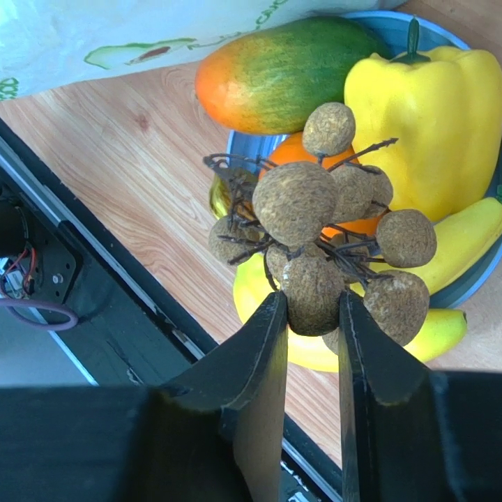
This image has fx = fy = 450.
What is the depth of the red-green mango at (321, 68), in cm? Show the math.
Physical size: about 11.5 cm
Endpoints: (200, 103), (387, 50)
Size in pixels = sqrt((387 - 200)^2 + (103 - 50)^2) = 194 px
Depth = focal length * physical size / size in pixels = 450 * 11.5 / 194 = 26.7 cm
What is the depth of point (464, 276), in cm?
26.6
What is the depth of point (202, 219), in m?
0.39
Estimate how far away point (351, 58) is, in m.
0.25
